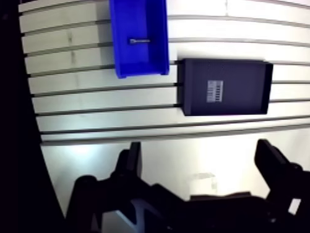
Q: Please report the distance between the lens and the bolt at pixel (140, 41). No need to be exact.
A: Depth: 48 cm.
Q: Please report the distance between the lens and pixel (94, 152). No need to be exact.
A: Depth: 57 cm.
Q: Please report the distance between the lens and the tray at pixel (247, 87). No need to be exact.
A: Depth: 53 cm.
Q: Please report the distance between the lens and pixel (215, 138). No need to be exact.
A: Depth: 57 cm.
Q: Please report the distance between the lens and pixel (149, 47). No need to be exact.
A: Depth: 49 cm.
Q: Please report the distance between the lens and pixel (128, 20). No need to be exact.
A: Depth: 47 cm.
